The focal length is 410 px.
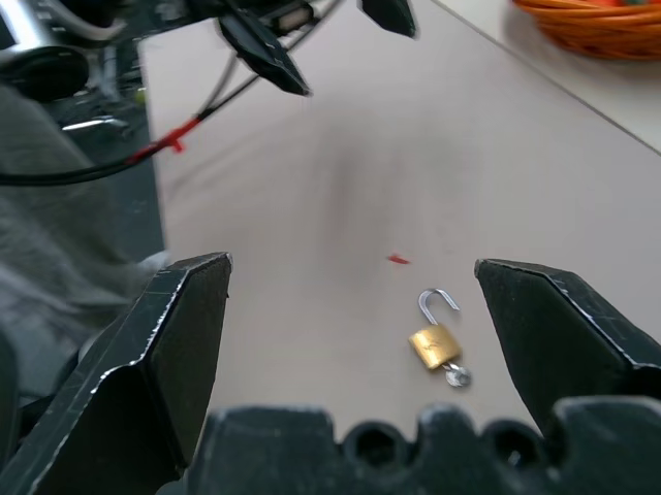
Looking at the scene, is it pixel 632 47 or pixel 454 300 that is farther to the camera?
pixel 632 47

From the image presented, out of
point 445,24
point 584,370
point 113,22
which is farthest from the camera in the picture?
point 445,24

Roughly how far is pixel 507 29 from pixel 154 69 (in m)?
0.462

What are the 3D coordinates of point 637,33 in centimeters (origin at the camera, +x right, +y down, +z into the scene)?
(25.7, -17.6, 33.2)

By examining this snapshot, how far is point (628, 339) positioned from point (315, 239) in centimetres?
26.5

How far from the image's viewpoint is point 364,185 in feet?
1.131

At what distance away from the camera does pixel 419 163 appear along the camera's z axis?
347mm

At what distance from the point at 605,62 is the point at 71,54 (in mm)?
449

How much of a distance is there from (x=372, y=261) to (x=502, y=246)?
0.299 feet

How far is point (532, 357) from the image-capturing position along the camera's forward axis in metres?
0.078

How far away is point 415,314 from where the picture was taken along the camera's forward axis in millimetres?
264

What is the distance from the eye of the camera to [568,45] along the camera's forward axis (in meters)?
0.394

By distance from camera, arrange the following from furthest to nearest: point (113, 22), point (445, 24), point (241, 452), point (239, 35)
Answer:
point (445, 24)
point (113, 22)
point (239, 35)
point (241, 452)

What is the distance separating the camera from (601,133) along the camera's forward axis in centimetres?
32.9

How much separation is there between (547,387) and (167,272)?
0.072 metres

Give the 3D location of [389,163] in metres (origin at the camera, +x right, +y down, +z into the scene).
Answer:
(0.056, -0.072, 0.354)

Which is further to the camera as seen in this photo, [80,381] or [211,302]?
[211,302]

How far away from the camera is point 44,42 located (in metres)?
0.272

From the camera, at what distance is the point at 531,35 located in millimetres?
420

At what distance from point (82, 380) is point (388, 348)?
0.215 m

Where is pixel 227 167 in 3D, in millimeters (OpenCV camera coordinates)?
(-94, -76, 393)

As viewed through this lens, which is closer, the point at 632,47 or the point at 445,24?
the point at 632,47

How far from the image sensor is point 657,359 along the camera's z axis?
0.188ft
